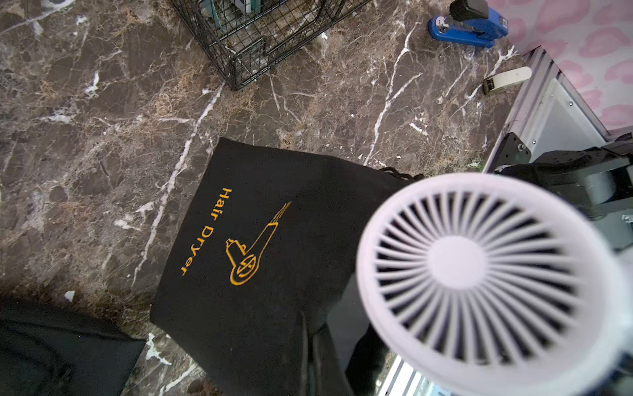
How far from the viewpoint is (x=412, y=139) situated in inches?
14.82

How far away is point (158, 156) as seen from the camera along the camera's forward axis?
10.59 inches

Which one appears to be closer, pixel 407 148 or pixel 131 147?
pixel 131 147

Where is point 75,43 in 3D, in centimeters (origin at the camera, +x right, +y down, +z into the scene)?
(-26.5, -16.4, 25.1)

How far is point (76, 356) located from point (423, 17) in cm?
62.7

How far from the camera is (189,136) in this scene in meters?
0.280

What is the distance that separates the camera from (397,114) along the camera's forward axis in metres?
0.369

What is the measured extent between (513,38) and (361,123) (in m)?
0.462

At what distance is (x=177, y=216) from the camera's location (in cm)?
27.2

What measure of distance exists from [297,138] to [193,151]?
13.7 centimetres

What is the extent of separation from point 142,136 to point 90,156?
0.184 ft

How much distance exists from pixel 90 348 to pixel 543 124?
0.792m

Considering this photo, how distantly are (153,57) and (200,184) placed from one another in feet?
0.514

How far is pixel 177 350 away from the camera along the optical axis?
26.7cm

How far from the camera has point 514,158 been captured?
430 millimetres

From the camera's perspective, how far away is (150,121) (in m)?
0.268

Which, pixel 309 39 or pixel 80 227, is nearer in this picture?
pixel 80 227

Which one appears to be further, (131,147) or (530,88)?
(530,88)

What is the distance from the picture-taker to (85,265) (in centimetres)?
24.5

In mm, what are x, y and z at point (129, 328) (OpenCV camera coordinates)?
(-207, 141, 254)

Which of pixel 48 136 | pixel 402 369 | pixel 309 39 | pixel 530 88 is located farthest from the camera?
pixel 530 88

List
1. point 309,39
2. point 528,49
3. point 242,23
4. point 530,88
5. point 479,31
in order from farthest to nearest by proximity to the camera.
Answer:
point 528,49 > point 530,88 > point 479,31 > point 309,39 > point 242,23

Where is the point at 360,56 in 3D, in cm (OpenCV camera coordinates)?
(8.3, -21.1, 35.4)
